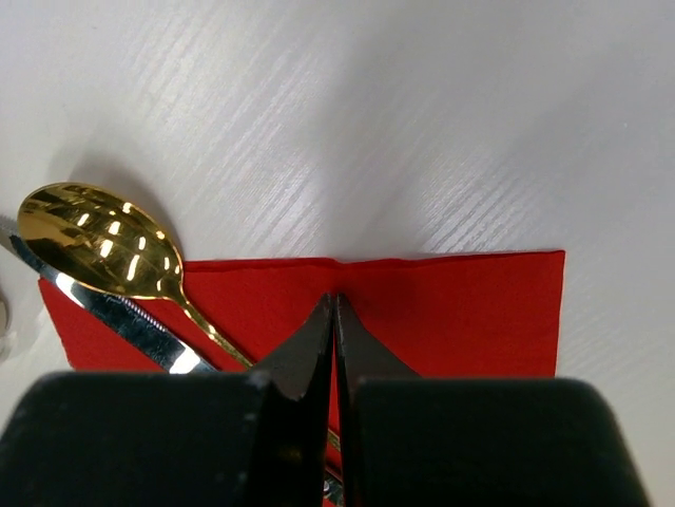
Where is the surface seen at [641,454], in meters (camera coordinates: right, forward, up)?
(0.122, 0.165, -0.081)

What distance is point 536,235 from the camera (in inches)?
5.31

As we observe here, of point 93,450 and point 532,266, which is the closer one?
point 93,450

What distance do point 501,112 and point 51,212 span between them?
0.144 metres

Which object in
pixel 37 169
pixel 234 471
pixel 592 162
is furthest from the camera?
pixel 37 169

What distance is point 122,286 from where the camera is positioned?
14.6 centimetres

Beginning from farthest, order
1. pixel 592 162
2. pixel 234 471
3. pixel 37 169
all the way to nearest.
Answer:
pixel 37 169 → pixel 592 162 → pixel 234 471

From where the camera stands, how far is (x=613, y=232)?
0.132 meters

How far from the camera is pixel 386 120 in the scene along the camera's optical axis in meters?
0.126

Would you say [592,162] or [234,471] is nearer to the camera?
[234,471]

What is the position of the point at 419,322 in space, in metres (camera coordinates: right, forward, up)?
(0.029, 0.150, -0.025)

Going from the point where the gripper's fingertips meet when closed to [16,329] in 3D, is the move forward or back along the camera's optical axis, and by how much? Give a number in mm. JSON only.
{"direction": "forward", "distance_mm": 26}

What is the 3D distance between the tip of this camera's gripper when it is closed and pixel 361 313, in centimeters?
1.2

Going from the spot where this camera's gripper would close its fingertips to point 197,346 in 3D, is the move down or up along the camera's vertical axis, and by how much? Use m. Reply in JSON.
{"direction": "down", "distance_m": 0.020}

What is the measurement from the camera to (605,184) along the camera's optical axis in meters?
0.126

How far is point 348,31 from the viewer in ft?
0.385

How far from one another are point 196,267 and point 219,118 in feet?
0.179

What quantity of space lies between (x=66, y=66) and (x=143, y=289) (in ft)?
0.252

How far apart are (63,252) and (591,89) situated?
0.171 m

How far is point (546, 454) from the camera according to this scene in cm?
3.0

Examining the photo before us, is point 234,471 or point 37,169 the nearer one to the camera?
point 234,471

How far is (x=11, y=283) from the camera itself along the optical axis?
166mm

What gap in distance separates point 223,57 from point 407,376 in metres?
0.106

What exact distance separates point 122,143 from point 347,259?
3.37 inches

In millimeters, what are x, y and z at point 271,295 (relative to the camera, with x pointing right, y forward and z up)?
(-25, 153, -16)

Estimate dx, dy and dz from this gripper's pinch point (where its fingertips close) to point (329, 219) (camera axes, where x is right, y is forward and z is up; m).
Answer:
(0.000, -0.009, 0.029)

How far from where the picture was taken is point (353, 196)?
13.7 centimetres
